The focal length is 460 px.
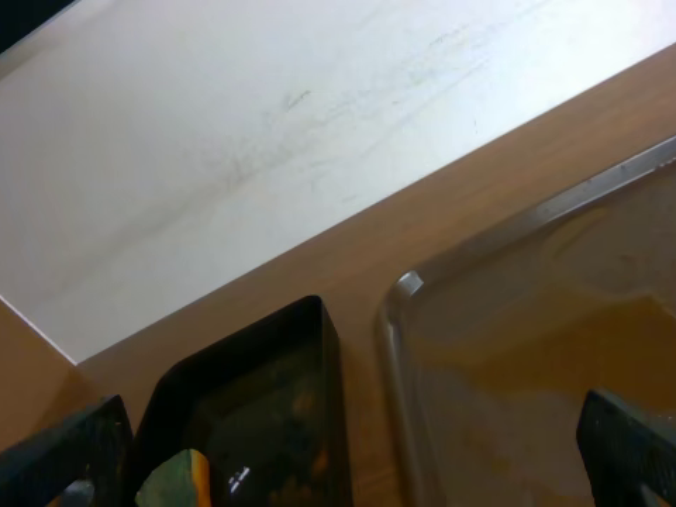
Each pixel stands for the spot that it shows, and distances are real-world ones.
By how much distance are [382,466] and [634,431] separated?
23.7 centimetres

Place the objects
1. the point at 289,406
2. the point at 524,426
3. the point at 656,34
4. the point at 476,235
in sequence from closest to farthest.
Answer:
the point at 524,426 → the point at 289,406 → the point at 476,235 → the point at 656,34

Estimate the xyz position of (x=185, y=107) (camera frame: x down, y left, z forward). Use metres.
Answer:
(-0.177, 0.185, 0.562)

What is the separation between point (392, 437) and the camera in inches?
11.82

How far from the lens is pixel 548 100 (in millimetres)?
570

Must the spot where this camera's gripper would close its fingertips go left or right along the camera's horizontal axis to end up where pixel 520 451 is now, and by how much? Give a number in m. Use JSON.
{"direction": "right", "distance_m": 0.097}

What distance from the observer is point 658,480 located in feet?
0.227

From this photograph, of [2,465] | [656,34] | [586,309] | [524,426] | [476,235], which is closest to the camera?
[2,465]

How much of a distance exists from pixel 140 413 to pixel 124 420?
1.513 feet

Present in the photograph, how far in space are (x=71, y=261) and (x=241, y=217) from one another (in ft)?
0.822

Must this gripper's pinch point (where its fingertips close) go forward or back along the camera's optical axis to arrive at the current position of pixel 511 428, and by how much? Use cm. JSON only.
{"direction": "forward", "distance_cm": 16.3}

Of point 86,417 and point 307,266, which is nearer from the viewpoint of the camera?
point 86,417

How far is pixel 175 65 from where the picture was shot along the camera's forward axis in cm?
53.9

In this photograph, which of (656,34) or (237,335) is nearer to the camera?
(237,335)

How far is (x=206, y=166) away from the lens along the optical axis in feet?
1.957

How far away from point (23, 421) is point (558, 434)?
668 mm

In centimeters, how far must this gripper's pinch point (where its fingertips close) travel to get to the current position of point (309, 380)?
30.6

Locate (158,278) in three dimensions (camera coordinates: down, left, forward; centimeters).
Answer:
(3.6, 25.8, 66.9)

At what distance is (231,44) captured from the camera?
1.741 feet

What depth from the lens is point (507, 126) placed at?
1.916 ft

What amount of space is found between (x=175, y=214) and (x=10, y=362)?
0.307 metres

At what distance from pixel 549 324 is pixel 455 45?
0.378 meters

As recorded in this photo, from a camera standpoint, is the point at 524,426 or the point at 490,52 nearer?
the point at 524,426

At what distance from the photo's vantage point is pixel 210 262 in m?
0.660

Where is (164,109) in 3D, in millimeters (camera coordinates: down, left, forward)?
(-175, 210, 562)

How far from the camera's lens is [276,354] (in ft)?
1.463

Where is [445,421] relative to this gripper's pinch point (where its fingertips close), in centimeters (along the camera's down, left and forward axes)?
(7.3, -6.5, 19.2)
